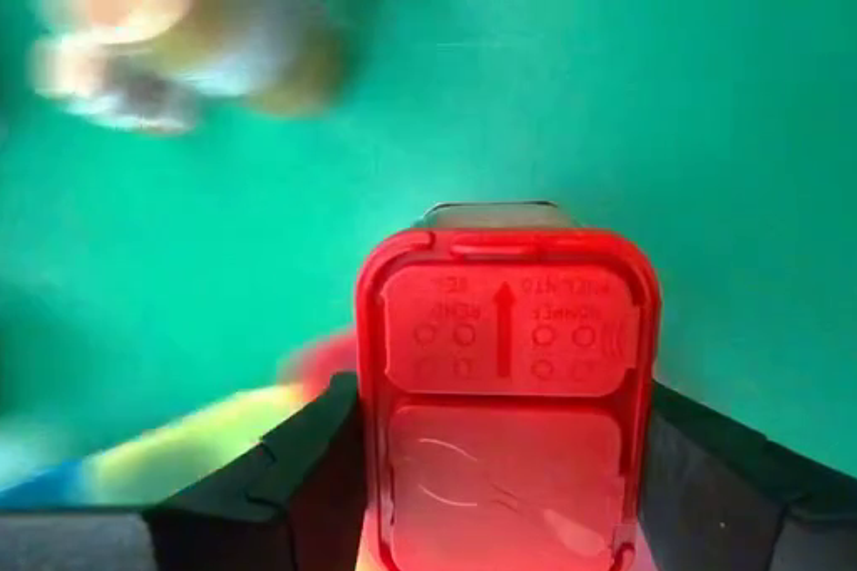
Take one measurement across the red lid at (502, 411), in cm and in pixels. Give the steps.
Actual span ≈ 4.5 cm
Endpoints: (367, 411), (646, 411)
Span in pixels = 646 − 367 = 279 px
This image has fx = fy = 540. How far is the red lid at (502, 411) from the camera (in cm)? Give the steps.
Depth = focal length × actual span ÷ span in pixels = 540 × 4.5 ÷ 279 = 8.7 cm
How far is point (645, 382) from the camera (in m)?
0.083
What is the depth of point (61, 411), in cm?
34.6
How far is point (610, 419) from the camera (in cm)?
8.4
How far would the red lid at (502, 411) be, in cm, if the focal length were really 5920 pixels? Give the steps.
Depth = focal length × actual span ÷ span in pixels = 5920 × 4.5 ÷ 279 = 95.5 cm
